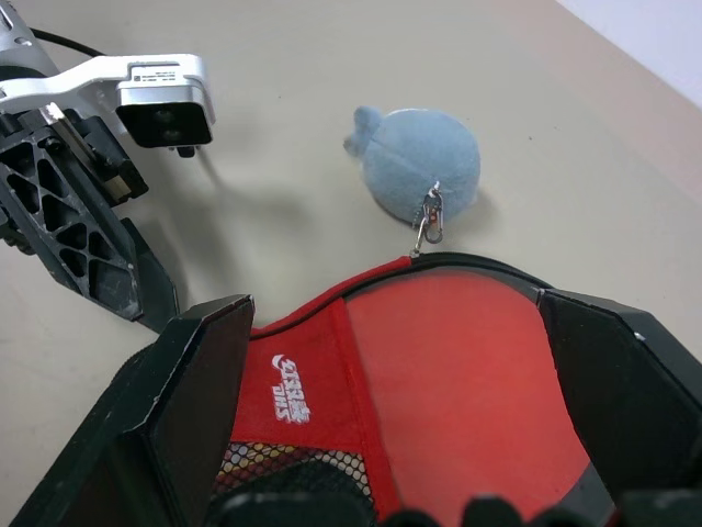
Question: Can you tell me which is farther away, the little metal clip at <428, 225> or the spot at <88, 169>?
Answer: little metal clip at <428, 225>

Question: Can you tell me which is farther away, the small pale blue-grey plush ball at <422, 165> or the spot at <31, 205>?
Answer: small pale blue-grey plush ball at <422, 165>

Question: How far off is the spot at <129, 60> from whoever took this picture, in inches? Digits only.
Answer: 7.3

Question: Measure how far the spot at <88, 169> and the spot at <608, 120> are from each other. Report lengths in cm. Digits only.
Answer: 46.7

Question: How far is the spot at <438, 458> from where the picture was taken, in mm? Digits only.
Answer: 207

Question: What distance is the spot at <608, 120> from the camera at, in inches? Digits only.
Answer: 17.1

